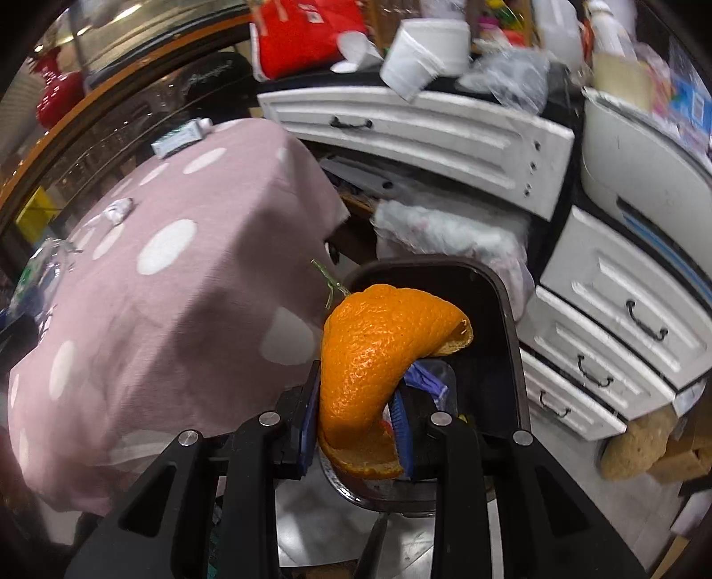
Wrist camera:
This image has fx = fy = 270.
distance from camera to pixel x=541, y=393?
0.535 m

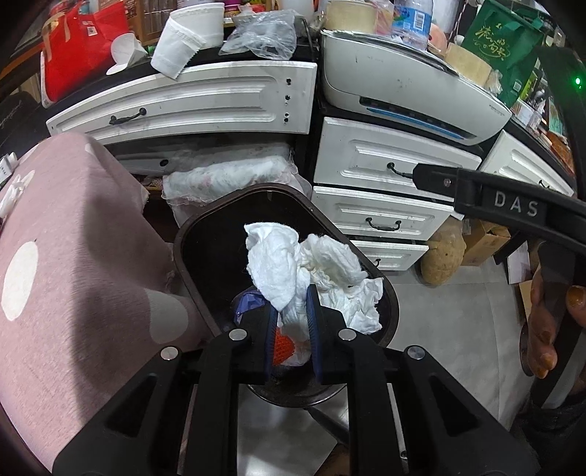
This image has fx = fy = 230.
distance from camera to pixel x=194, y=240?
0.309 m

